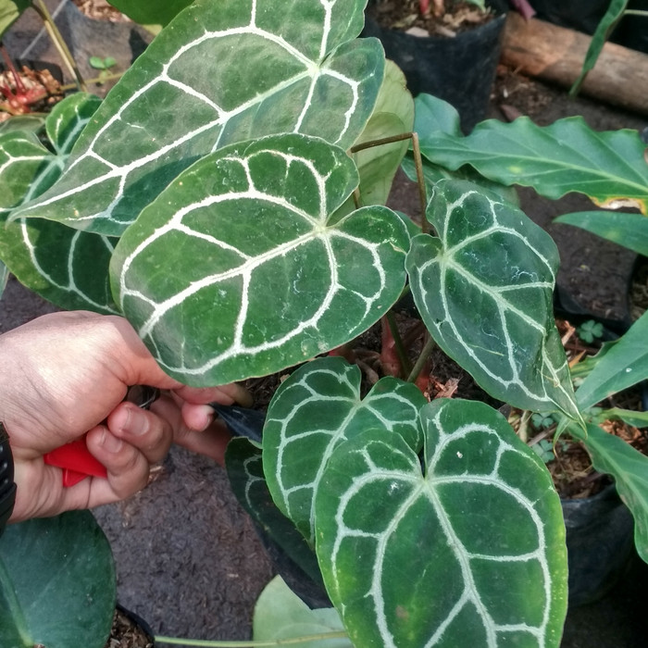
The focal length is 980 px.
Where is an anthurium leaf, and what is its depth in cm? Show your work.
Position in the image: (258, 262)
Opposite edges: (122, 309), (394, 215)
Apparent span = √((394 - 122)² + (309 - 215)²) = 288 px
True span ≈ 14.8 cm
Depth = focal length · true span / apparent span = 980 · 14.8 / 288 = 50.4 cm
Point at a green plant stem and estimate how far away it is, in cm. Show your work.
Position in the image: (248, 644)
Opposite edges: (155, 641), (346, 637)
Apparent span = √((346 - 155)² + (641 - 637)²) = 191 px
True span ≈ 13.4 cm
Depth = focal length · true span / apparent span = 980 · 13.4 / 191 = 68.8 cm
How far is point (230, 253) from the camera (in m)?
0.501
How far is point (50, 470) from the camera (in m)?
0.660
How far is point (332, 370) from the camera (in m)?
0.588
